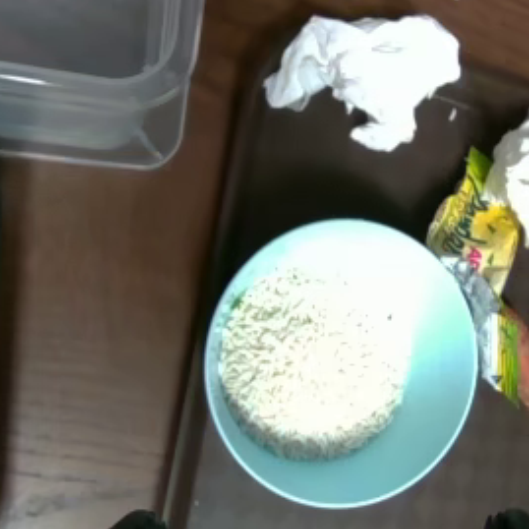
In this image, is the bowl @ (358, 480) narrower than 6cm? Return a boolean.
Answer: False
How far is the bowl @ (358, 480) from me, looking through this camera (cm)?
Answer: The camera is separated from the bowl @ (358, 480) by 28.3cm.
